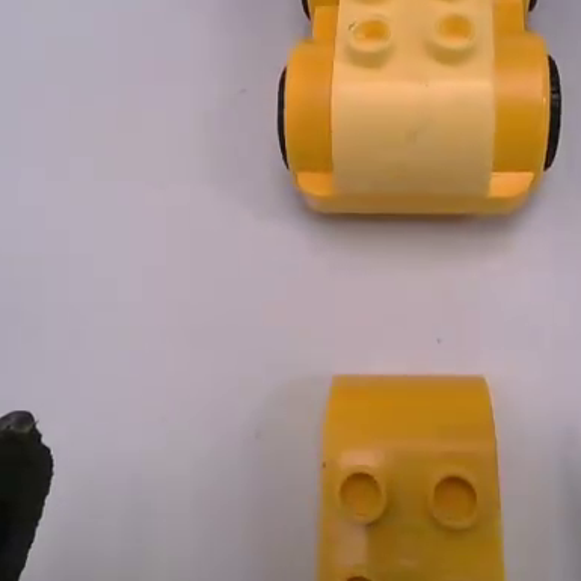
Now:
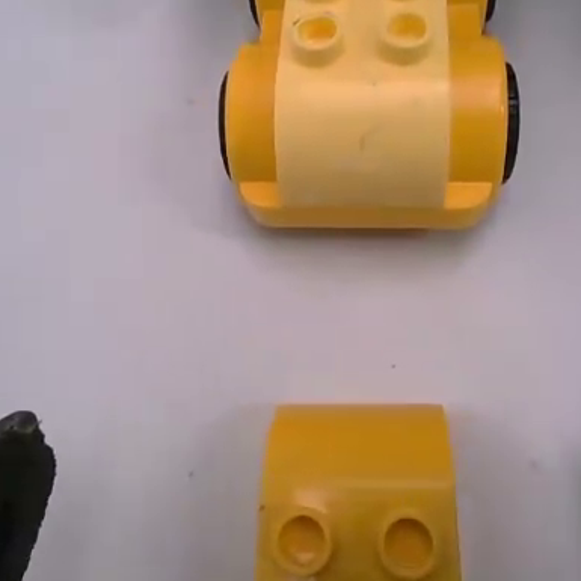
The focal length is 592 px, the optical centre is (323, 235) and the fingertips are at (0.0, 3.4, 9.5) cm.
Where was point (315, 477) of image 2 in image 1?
[371, 439]
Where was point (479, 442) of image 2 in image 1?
[518, 411]
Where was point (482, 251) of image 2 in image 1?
[524, 234]
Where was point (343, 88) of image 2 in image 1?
[395, 87]
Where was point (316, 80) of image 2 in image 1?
[370, 80]
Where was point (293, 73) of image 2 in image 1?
[348, 74]
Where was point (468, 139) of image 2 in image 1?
[511, 132]
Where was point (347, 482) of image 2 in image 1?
[400, 443]
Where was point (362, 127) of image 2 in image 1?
[413, 124]
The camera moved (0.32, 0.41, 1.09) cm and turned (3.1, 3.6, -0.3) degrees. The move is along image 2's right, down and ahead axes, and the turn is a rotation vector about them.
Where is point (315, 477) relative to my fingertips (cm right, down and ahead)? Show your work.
Match in image 1: (371, 439)
Lens distortion: small
Without the rotation = (371, 439) rotated by (-3.1, -3.6, 0.3) degrees = (333, 475)
Disparity in x = 333 − 315 = 18 px
Pixels from centre = 333 − 323 = 10 px
Depth = (focal length × move right − pixels from centre × move ahead) / disparity = (592 × 0.32 − 10 × 1.09) / 18 = (189.44 − 10.9) / 18 = 178.54 / 18 = 9.9 cm
Right of the camera = (x − centre x) × depth / focal length = (315 − 323) × 9.9 / 592 = -0.1 cm
Down from the camera = (y − centre y) × depth / focal length = (477 − 235) × 9.9 / 592 = 4.0 cm
From the fingertips = (right, down, depth) − fingertips = (-0.1, 4.0, 9.9) − (0.0, 3.4, 9.5) = (-0.1, 0.6, 0.4) cm
Between the fingers? yes
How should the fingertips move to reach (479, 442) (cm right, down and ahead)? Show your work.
Match in image 1: (518, 411)
Lens distortion: small
Without the rotation = (518, 411) rotated by (-3.1, -3.6, 0.3) degrees = (480, 444)
Disparity in y = 444 − 442 = 2 px, too small to triangulate
Depth by eye ≈ 11.6 cm
Right of the camera = (x − centre x) × depth / focal length = (479 − 323) × 11.6 / 592 = 3.1 cm
Down from the camera = (y − centre y) × depth / focal length = (442 − 235) × 11.6 / 592 = 4.1 cm
From the fingertips = (right, down, depth) − fingertips = (3.1, 4.1, 11.6) − (0.0, 3.4, 9.5) = (3.1, 0.7, 2.1) cm
Between the fingers? no
